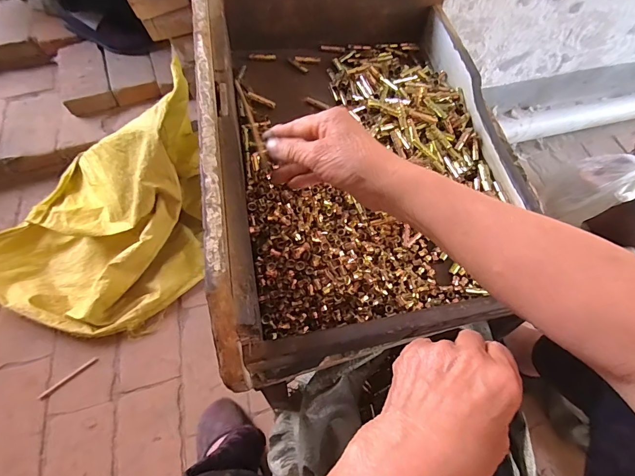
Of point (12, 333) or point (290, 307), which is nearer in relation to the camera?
point (290, 307)

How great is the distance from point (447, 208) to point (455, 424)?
0.14 m

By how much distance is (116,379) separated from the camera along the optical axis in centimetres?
75.9

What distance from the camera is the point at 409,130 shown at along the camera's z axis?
45.5 centimetres

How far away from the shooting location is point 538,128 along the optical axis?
96.9 cm

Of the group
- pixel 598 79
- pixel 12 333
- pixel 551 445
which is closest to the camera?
pixel 551 445

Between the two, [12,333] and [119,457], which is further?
[12,333]

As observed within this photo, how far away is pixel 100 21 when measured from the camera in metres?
0.95

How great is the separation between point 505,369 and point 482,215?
0.10 metres

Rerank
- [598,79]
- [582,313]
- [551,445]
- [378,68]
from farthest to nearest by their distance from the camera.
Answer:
[598,79] > [551,445] > [378,68] > [582,313]

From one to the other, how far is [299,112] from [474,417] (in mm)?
436

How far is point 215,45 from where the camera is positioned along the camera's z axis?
1.329 feet

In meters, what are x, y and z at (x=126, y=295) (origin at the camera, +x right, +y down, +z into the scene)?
(-0.389, 0.116, 0.811)

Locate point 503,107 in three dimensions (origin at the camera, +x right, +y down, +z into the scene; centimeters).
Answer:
(51.2, -35.7, 94.0)

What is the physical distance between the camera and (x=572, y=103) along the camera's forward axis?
3.161 ft

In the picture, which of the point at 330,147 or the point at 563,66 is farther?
the point at 563,66

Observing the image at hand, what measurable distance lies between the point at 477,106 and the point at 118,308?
2.525 ft

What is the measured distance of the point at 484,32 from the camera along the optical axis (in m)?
0.71

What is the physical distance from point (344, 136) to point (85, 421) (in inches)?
28.71

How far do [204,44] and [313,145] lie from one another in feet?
0.59

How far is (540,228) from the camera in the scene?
0.808ft

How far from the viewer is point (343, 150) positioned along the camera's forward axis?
0.30 metres

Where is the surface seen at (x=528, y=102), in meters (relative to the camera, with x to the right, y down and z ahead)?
(0.580, -0.373, 0.937)
